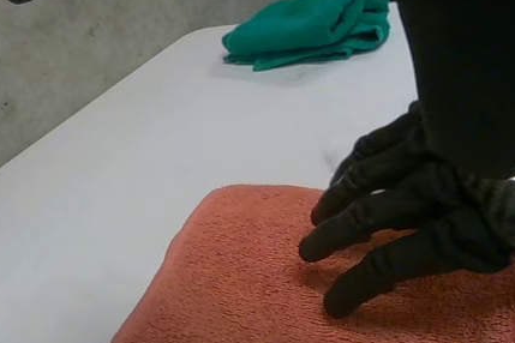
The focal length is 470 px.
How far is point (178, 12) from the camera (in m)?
0.997
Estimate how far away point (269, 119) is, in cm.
54.0
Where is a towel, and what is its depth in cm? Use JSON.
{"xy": [228, 318], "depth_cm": 25.2}
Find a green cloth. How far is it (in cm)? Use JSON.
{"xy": [331, 23], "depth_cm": 58.5}
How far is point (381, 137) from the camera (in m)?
0.243
